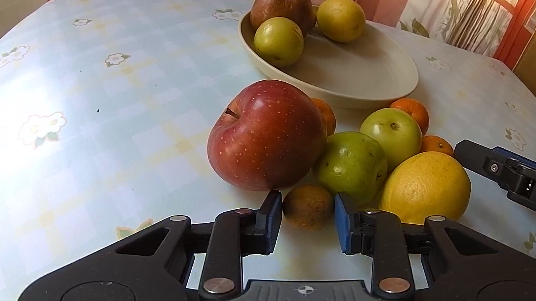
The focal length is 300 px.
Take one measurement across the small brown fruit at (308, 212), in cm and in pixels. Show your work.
Physical span ≈ 2.5 cm
Endpoints: (308, 183), (308, 229)
Span in pixels = 229 - 183 = 46 px
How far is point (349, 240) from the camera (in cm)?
10.3
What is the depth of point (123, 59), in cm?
24.0
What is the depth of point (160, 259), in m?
0.066
